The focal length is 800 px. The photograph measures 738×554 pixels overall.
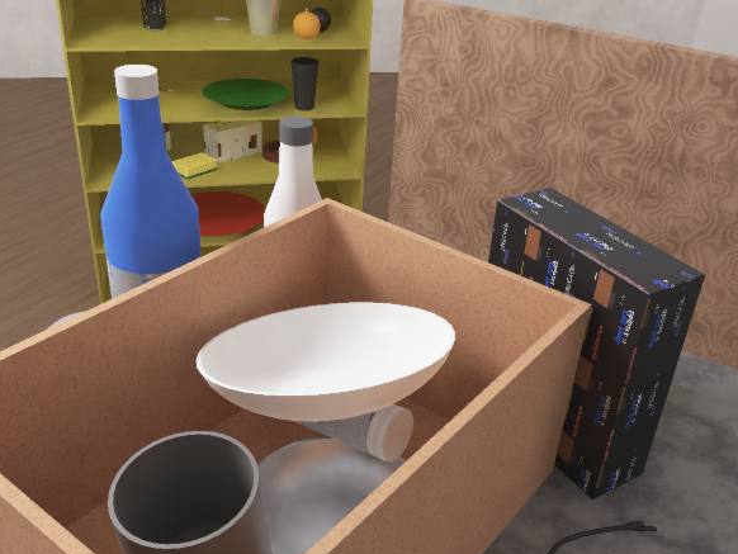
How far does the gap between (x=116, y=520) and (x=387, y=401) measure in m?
0.181

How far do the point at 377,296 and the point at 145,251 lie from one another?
20.9cm

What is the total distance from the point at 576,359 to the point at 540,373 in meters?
0.072

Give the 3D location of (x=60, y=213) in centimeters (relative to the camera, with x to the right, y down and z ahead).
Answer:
(-94.1, -19.3, 246.0)

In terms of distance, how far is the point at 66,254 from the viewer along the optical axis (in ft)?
7.397

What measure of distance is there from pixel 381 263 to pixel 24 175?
2.308 m

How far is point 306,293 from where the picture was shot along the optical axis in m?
0.740

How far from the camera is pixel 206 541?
1.473ft

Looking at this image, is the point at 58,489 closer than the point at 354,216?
Yes

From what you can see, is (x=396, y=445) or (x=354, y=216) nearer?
(x=396, y=445)

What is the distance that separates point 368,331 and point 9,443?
28.2 centimetres

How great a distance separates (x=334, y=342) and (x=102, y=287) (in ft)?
4.944

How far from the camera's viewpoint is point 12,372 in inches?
20.15

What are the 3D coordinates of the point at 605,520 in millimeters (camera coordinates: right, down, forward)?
(189, 195, 636)

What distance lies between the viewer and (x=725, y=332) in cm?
101.1

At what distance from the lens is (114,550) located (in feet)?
1.920

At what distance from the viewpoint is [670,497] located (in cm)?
66.1

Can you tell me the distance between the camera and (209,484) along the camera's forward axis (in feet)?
1.783

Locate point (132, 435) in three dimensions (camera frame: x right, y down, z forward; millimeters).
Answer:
(-183, 123, 622)

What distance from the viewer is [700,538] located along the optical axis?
0.625 meters
